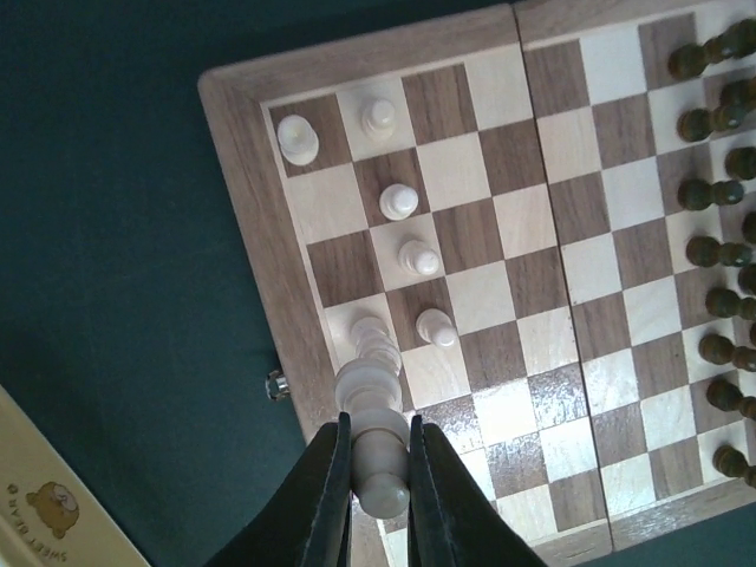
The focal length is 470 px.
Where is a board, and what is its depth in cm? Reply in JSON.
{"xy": [541, 154], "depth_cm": 21.7}
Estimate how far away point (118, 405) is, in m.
0.235
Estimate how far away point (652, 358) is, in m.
0.240
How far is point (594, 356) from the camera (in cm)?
23.6
